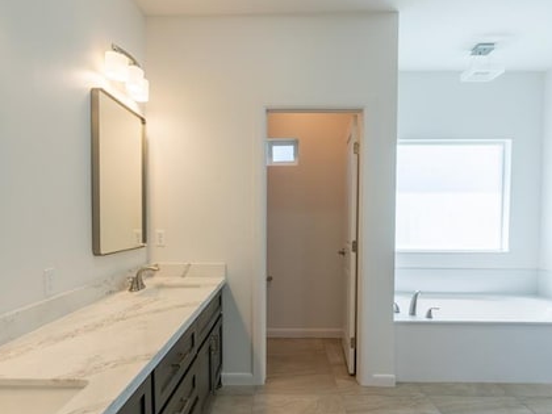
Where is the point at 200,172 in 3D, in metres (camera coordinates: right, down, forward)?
(-0.56, -0.24, 2.75)

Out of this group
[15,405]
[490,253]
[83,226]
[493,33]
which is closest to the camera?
[15,405]

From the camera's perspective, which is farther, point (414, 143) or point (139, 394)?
point (414, 143)

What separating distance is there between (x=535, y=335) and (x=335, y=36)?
8.85 feet

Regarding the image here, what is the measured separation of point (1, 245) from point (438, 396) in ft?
9.04

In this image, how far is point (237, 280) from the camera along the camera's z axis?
9.02ft

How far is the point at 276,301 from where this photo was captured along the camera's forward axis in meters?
3.95

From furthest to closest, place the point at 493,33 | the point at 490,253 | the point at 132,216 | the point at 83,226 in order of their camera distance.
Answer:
the point at 490,253 > the point at 493,33 > the point at 132,216 > the point at 83,226

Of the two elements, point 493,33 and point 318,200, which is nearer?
point 493,33

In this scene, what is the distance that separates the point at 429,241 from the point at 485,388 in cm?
163

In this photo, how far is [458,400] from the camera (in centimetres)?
251

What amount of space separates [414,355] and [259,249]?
4.75 ft

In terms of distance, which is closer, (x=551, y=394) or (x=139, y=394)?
(x=139, y=394)

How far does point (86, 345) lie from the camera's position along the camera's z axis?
1.28m

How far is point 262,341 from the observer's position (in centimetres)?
274

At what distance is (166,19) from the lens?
2.79m

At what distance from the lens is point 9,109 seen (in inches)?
54.9

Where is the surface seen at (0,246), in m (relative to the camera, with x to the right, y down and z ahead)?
(-0.99, 0.15, 1.32)

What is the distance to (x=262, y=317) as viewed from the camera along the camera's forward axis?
2.74 meters

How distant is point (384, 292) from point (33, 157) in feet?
7.53

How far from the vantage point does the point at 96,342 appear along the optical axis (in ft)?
4.27

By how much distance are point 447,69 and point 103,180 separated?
11.2 feet

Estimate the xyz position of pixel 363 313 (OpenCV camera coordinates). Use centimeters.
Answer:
(65, 80, 271)
